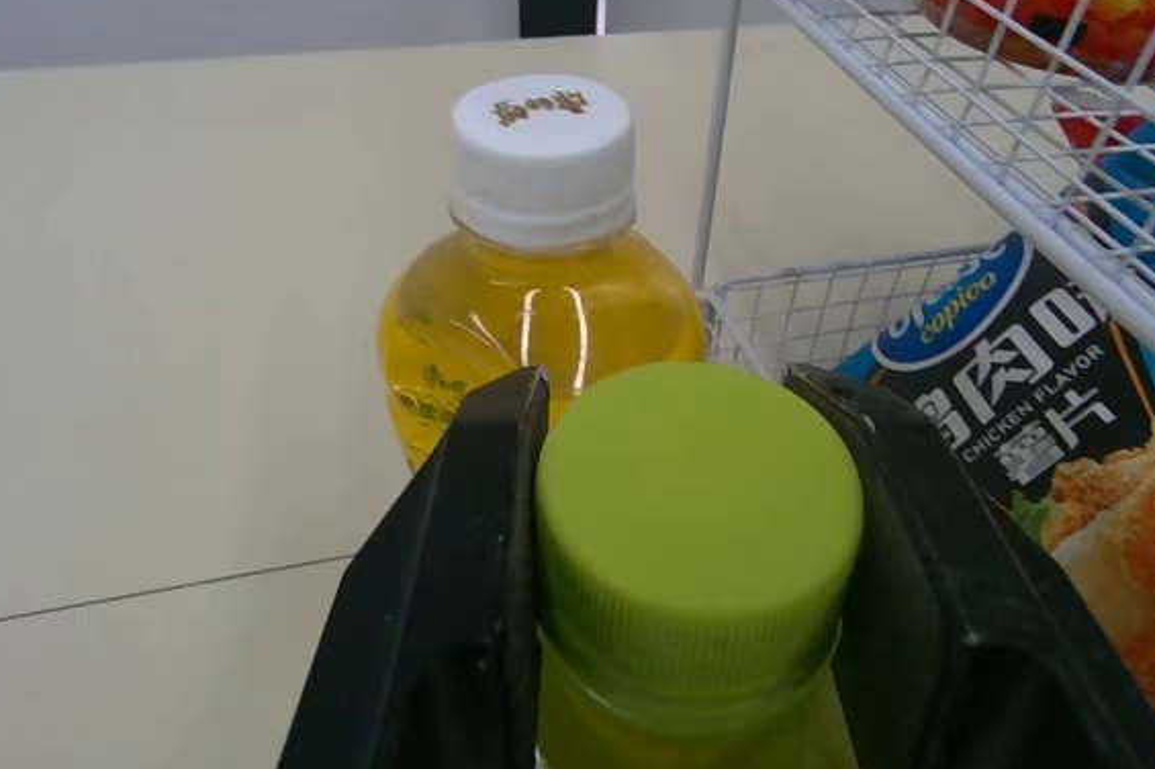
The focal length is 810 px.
If the lime-capped bottle at 698,510 and the white cap at 544,168 swapped places, would the lime-capped bottle at 698,510 look smaller to the camera afterward?

yes

If the photo is rotated 90 degrees clockwise, which ends up farther left: the white cap at 544,168 or the lime-capped bottle at 698,510?

the lime-capped bottle

